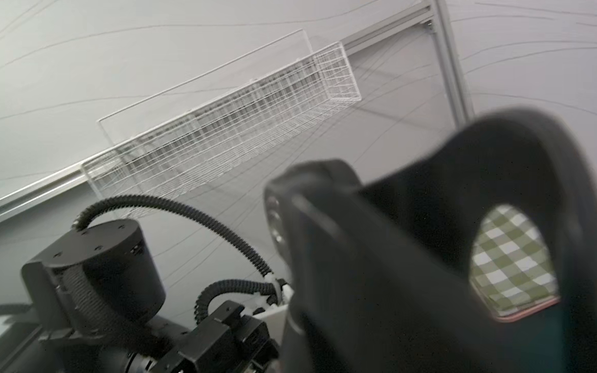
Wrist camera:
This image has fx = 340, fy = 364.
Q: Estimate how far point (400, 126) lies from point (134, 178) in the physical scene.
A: Approx. 511 mm
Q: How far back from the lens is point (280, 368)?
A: Approx. 85 mm
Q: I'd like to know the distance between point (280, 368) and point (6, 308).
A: Approx. 304 mm
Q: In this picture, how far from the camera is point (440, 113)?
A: Approx. 727 mm
